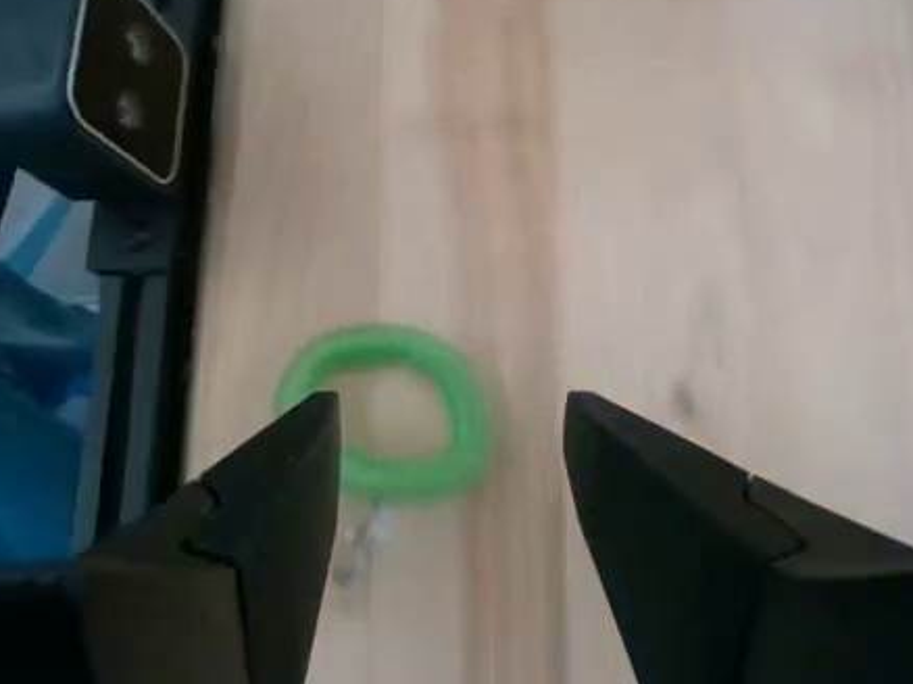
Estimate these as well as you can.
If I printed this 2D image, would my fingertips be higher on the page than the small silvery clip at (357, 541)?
Yes.
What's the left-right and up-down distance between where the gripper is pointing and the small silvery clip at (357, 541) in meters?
Left by 0.021 m, then down by 0.058 m.
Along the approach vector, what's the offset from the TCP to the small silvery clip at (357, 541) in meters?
0.042 m.
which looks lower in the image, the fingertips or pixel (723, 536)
Pixel (723, 536).
